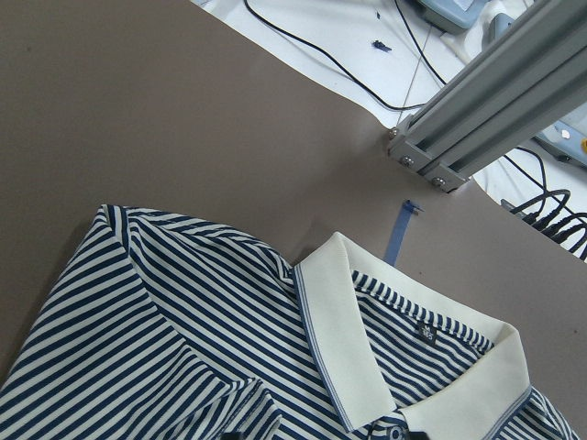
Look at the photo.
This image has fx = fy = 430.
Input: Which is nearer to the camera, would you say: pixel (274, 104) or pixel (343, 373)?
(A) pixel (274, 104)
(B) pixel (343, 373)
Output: (B)
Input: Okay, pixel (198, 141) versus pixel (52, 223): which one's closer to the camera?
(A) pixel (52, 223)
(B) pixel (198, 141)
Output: (A)
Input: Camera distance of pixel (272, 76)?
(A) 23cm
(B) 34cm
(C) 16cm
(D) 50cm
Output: (B)
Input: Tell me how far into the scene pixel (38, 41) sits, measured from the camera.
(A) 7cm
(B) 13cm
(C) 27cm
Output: (C)
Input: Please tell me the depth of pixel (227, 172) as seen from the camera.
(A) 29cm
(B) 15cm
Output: (A)
